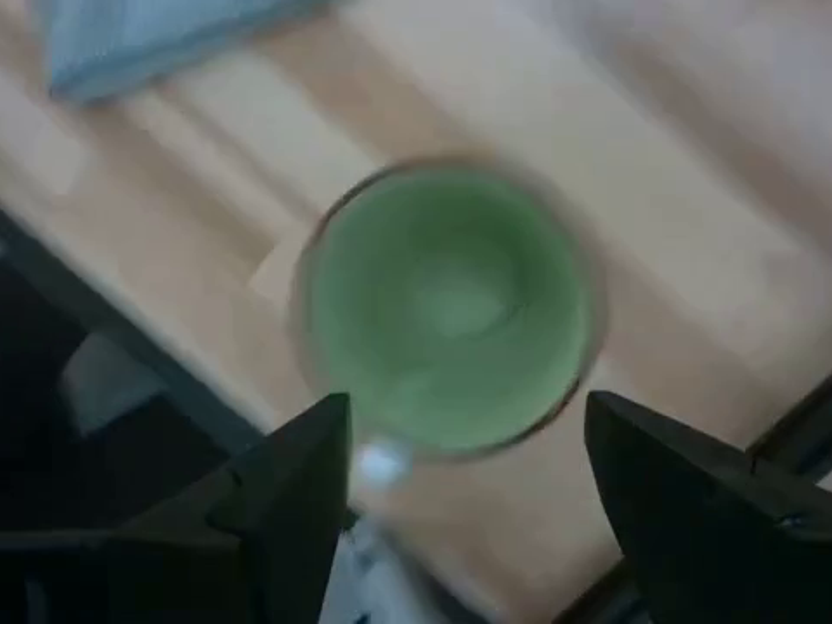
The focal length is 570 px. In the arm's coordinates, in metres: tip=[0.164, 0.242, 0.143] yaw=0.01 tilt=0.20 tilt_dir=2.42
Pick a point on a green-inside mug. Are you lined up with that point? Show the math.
Green-inside mug: pixel (449, 311)
Going straight down, the gripper lands at: (486, 282)
Error right in the picture ≈ -0.016 m
Error up in the picture ≈ -0.014 m
Picture right, in the arm's axes = (cos(yaw), sin(yaw)) = (cos(0.01), sin(0.01)) = (1.000, 0.010)
Picture up, in the arm's axes = (-sin(yaw), cos(yaw)) = (-0.010, 1.000)
Move = error right × picture right + error up × picture up = -0.016 × (1.000, 0.010) + (-0.014) × (-0.010, 1.000) = (-0.016, -0.014) m
Goal = tip + move = (0.164, 0.242) + (-0.016, -0.014) = (0.148, 0.228) m
Distance to move = √((-0.016)² + (-0.014)²) = 0.021 m
Lined up (within 0.02 m)? 0.021 ≥ 0.02, so no
